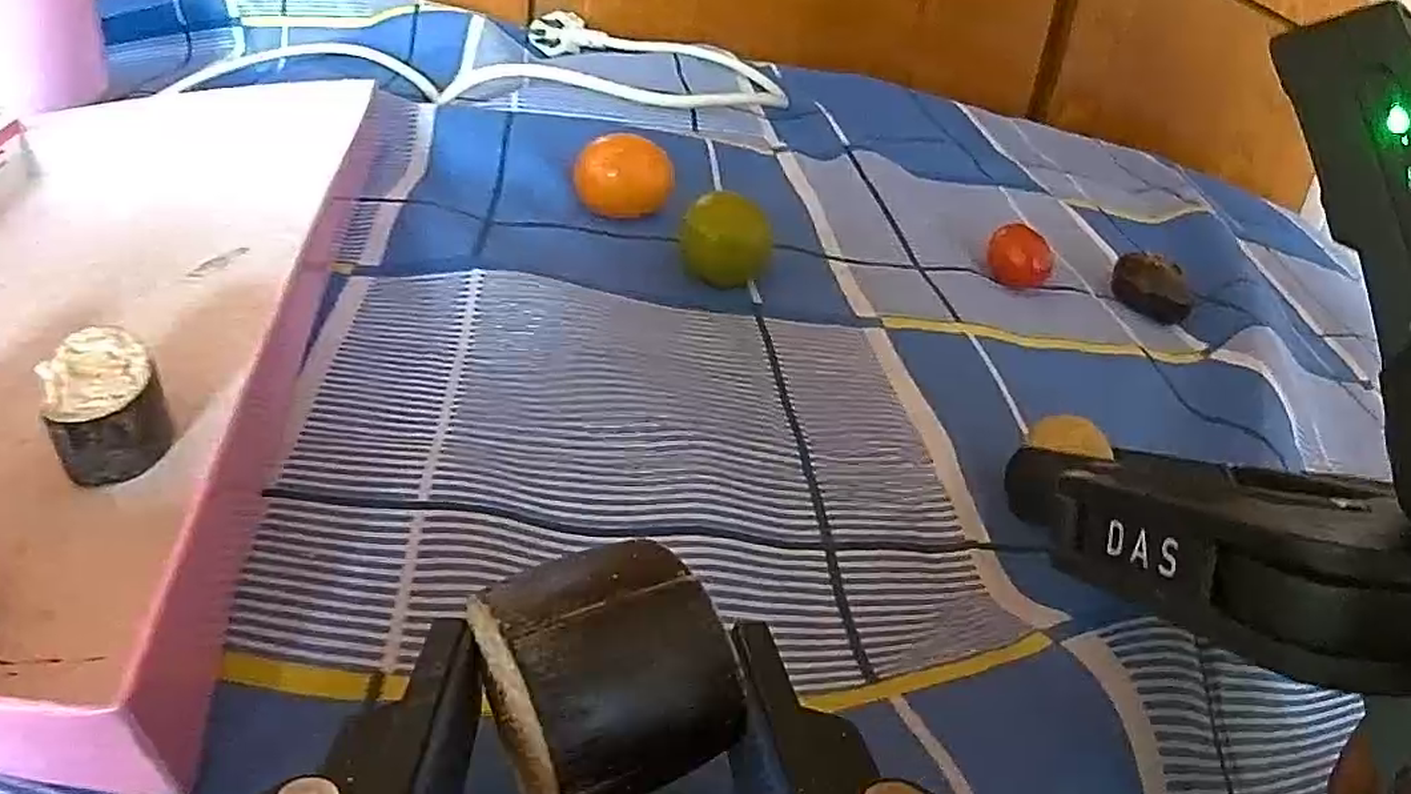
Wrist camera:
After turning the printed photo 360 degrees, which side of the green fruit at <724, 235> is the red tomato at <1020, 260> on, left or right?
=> right
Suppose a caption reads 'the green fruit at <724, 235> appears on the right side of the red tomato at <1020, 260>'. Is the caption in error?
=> yes
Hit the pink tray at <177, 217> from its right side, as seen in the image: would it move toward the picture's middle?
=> no
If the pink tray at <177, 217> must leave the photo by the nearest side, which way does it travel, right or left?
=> left
